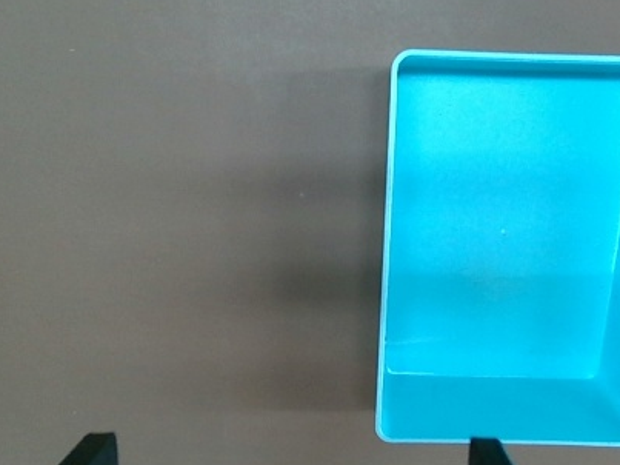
Prompt: Am I right that point <519, 105> is closer to the camera than point <333, 371>, or not? Format: JSON
Response: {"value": true}

Prompt: How far are point <450, 294> and point <519, 105> from each other (centimeters)? Format: JSON
Response: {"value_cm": 18.8}

Prompt: Say whether point <234, 425> is located less than 91 centimetres from the camera that shot this. Format: JSON
Response: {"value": true}

Prompt: Camera distance of point <136, 90> (centimeters)? Format: JSON
Response: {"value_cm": 53.7}

Prompt: Could you estimate how far point <317, 154> is from the camera (centimeters)? Format: JSON
Response: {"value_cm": 54.3}

Prompt: Tell me the distance from the viewpoint to point <450, 294>. I need it in centimeters. Format: JSON
Response: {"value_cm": 57.4}

Prompt: quick q: point <257, 453> under 89 centimetres from the cam? Format: JSON
Response: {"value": true}

